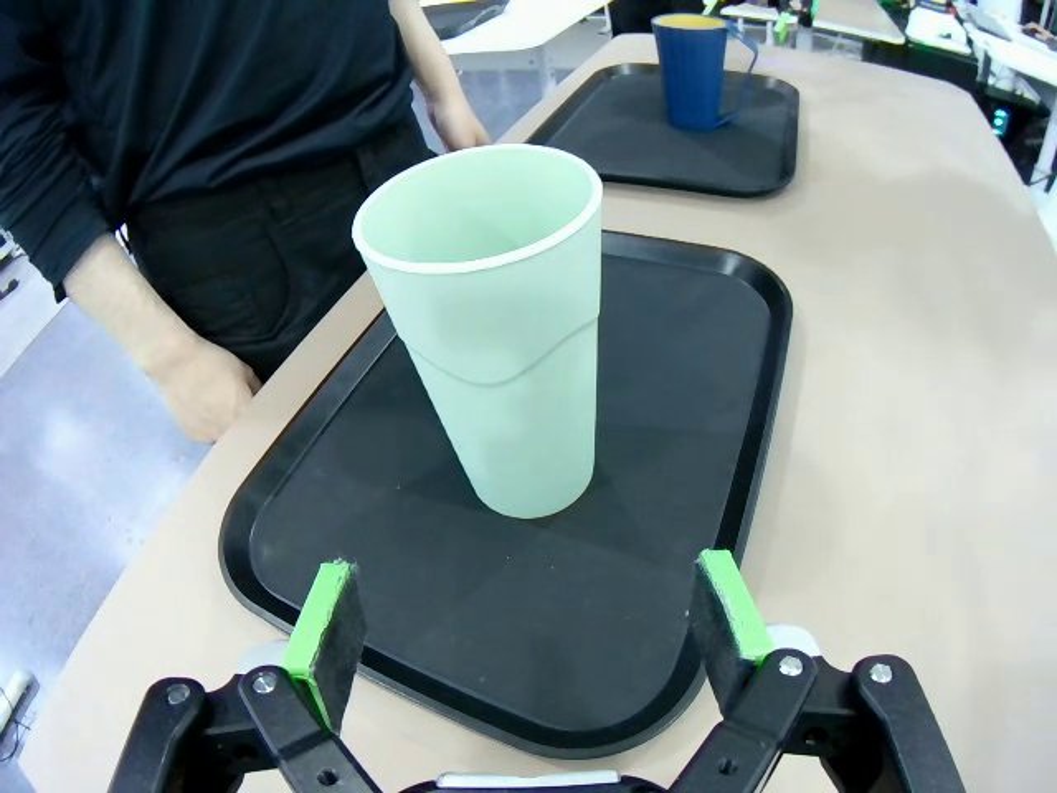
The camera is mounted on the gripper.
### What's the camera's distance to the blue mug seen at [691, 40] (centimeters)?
The blue mug seen at [691, 40] sits 47.8 cm from the camera.

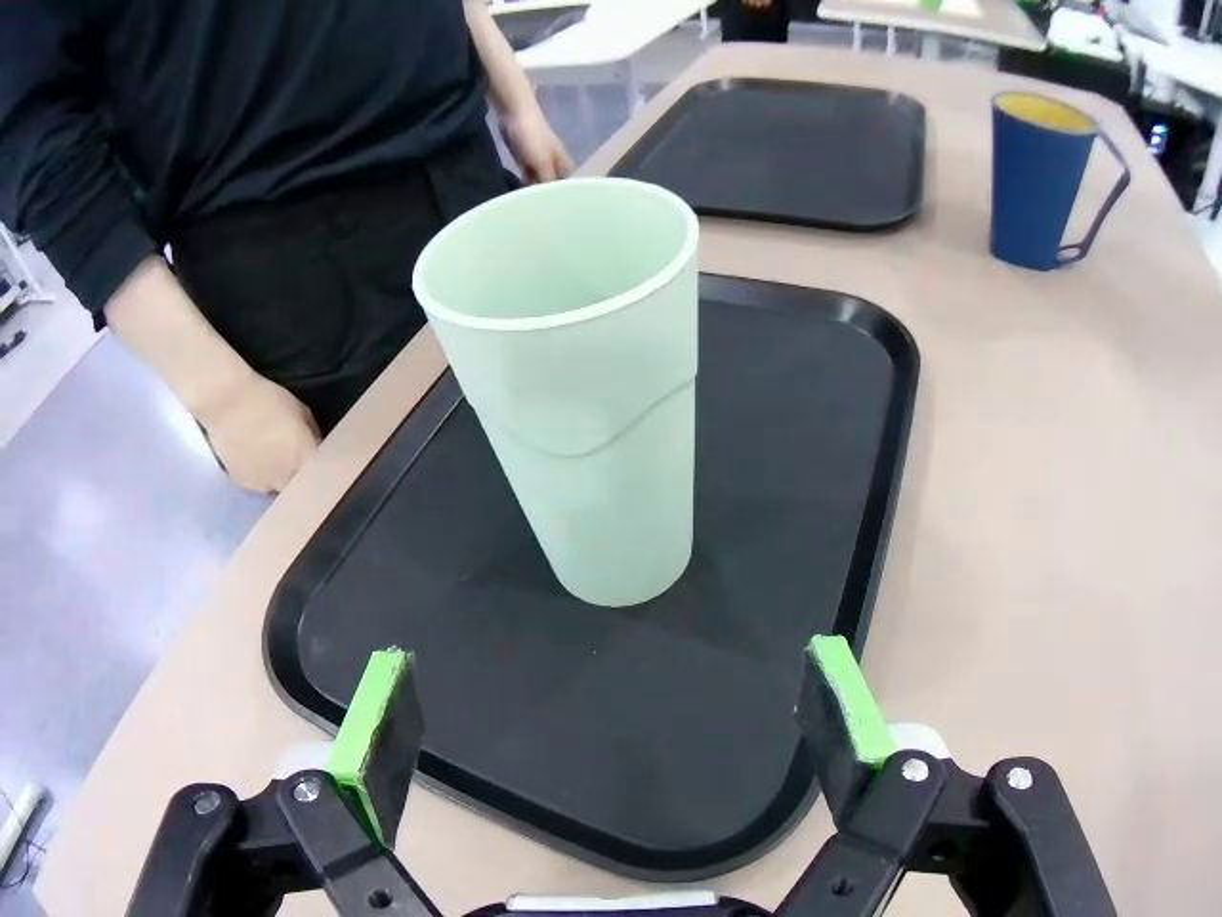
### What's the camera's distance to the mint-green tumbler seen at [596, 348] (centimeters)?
The mint-green tumbler seen at [596, 348] sits 18.1 cm from the camera.

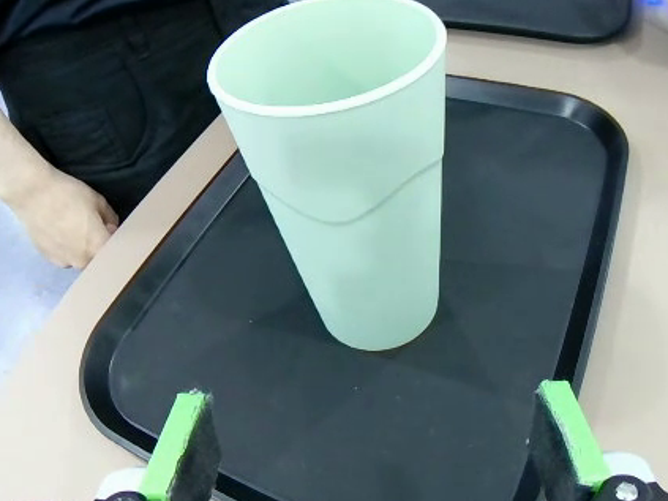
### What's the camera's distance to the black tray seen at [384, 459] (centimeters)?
The black tray seen at [384, 459] sits 25.7 cm from the camera.

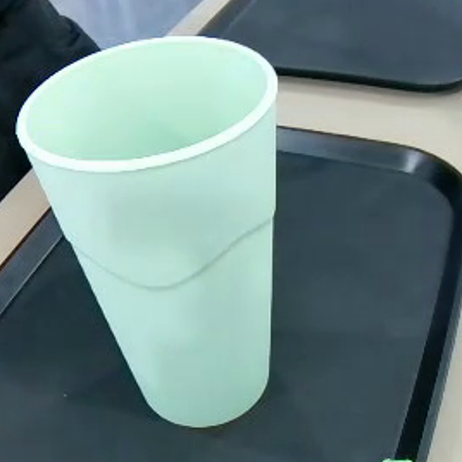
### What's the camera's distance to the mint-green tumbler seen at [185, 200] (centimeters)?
The mint-green tumbler seen at [185, 200] sits 18.2 cm from the camera.

